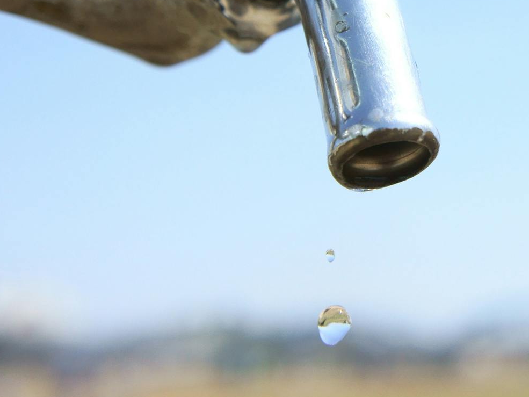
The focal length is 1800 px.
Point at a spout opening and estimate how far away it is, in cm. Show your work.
Pixel: (385, 165)
Opposite edges: (342, 174), (432, 152)
Apparent size = √((432 − 342)² + (174 − 152)²) = 93 px
Physical size ≈ 1.4 cm
Distance = focal length × physical size ÷ apparent size = 1800 × 1.4 ÷ 93 = 27.1 cm
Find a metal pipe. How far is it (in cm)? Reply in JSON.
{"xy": [343, 39], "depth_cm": 28.6}
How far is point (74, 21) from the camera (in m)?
0.350
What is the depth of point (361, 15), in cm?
28.9
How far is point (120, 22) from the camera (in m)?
0.352
